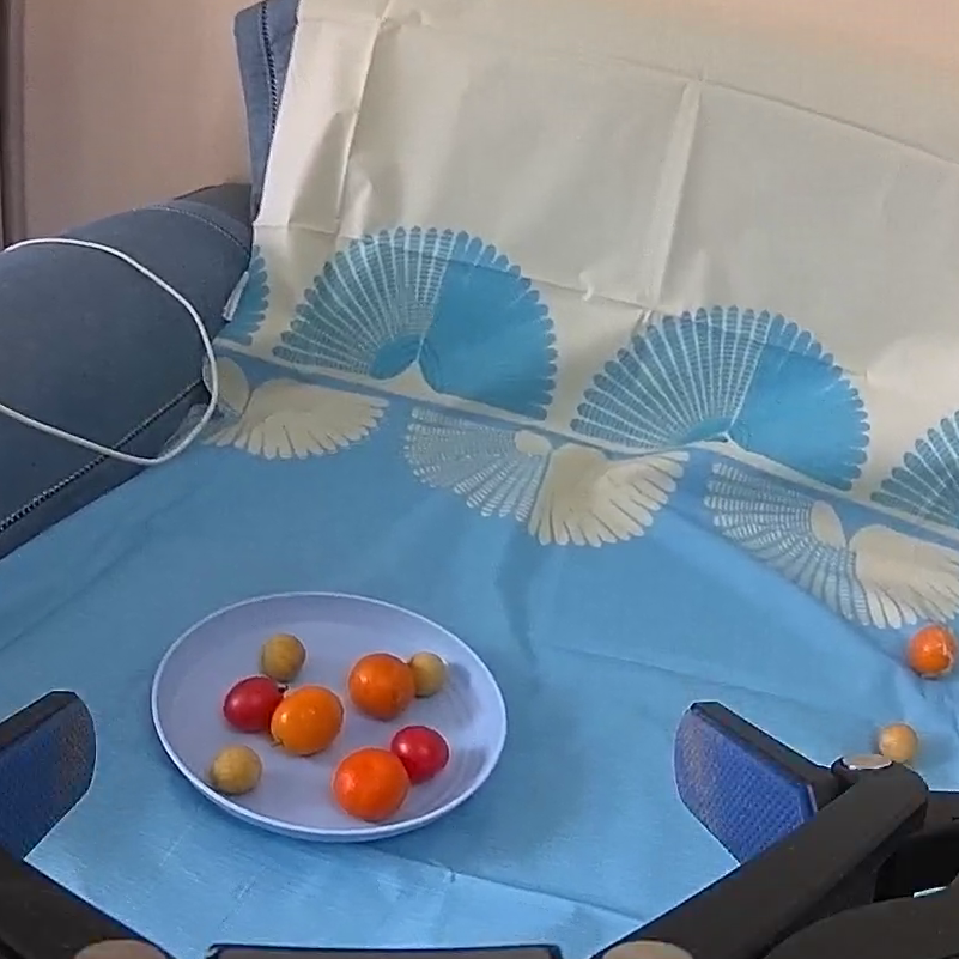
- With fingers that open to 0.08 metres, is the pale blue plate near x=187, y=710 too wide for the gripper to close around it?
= yes
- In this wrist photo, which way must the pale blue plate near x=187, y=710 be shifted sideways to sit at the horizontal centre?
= right
